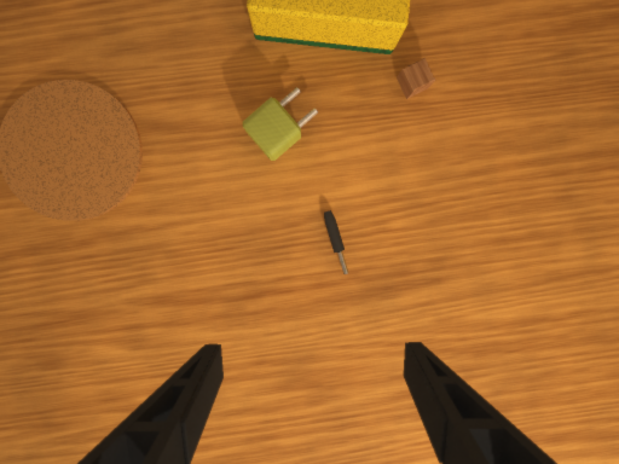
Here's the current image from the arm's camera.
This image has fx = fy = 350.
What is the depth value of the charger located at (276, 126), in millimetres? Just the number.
234
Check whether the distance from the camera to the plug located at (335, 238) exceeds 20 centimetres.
yes
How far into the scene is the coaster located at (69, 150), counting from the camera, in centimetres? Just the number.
25.0
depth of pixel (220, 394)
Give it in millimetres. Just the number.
264
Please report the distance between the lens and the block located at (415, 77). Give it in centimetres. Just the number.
24.2
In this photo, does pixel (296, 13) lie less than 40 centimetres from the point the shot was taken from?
yes
